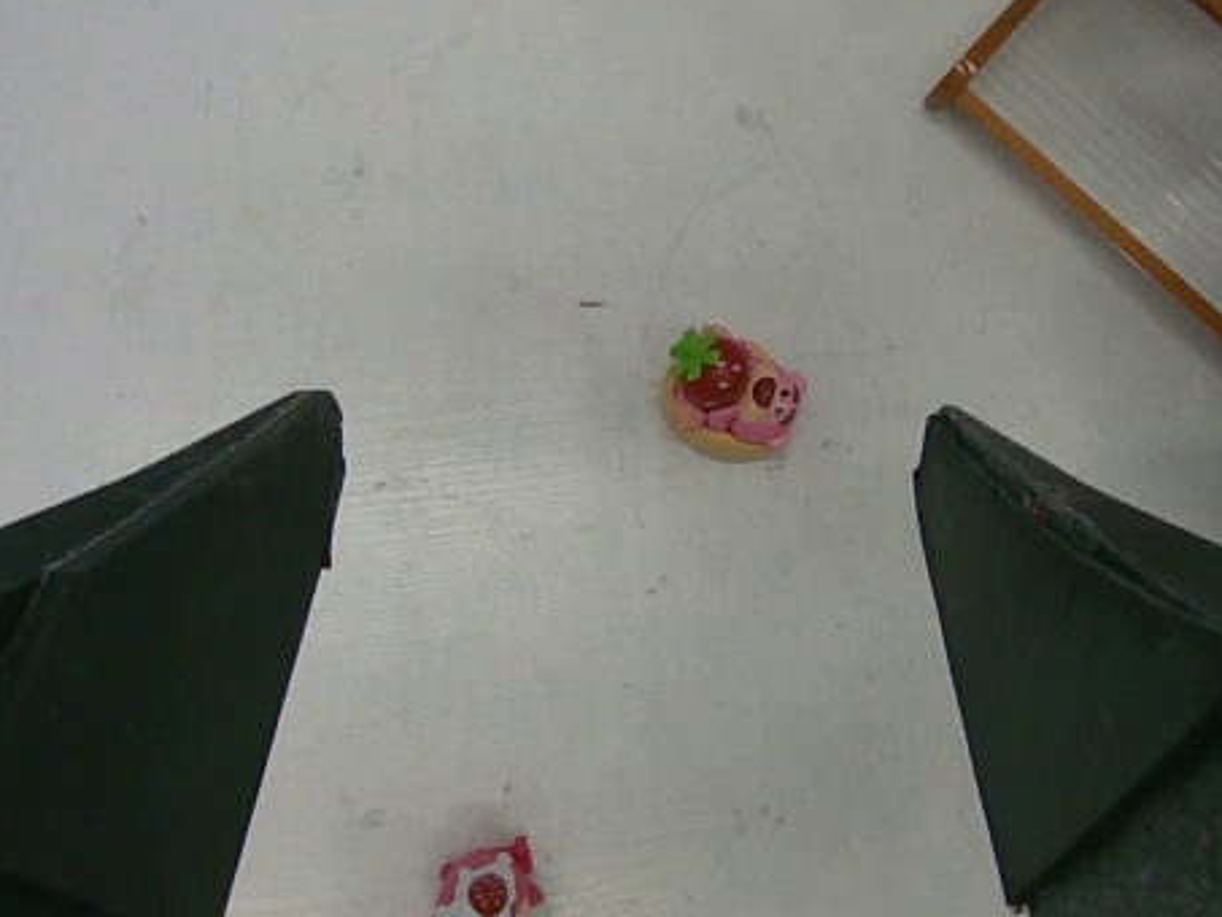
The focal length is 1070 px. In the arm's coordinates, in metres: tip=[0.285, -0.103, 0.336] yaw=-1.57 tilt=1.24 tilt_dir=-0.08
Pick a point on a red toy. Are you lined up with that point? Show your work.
Red toy: pixel (489, 891)
Spot straight below the gripper: (499, 595)
Offset right in the image: about -0.001 m
Offset up in the image: about -0.103 m
Image right, in the arm's axes = (cos(yaw), sin(yaw)) = (cos(-1.57), sin(-1.57)) = (0.001, -1.000)
Image up, in the arm's axes = (-sin(yaw), cos(yaw)) = (1.000, 0.001)
Move = offset right * image right + offset up * image up = -0.001 * (0.001, -1.000) + (-0.103) * (1.000, 0.001) = (-0.103, 0.001) m
Target = tip + move = (0.285, -0.103) + (-0.103, 0.001) = (0.182, -0.102) m
Distance to move = sqrt((-0.103)^2 + 0.001^2) = 0.103 m
Lined up (within 0.02 m)? 0.103 >= 0.02, so no
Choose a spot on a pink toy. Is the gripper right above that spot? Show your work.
Pink toy: pixel (735, 392)
Spot straight below the gripper: (499, 595)
Offset right in the image: about 0.091 m
Offset up in the image: about 0.082 m
Image right, in the arm's axes = (cos(yaw), sin(yaw)) = (cos(-1.57), sin(-1.57)) = (0.001, -1.000)
Image up, in the arm's axes = (-sin(yaw), cos(yaw)) = (1.000, 0.001)
Move = offset right * image right + offset up * image up = 0.091 * (0.001, -1.000) + 0.082 * (1.000, 0.001) = (0.082, -0.091) m
Target = tip + move = (0.285, -0.103) + (0.082, -0.091) = (0.367, -0.194) m
Distance to move = sqrt(0.082^2 + (-0.091)^2) = 0.122 m
Lined up (within 0.02 m)? 0.122 >= 0.02, so no
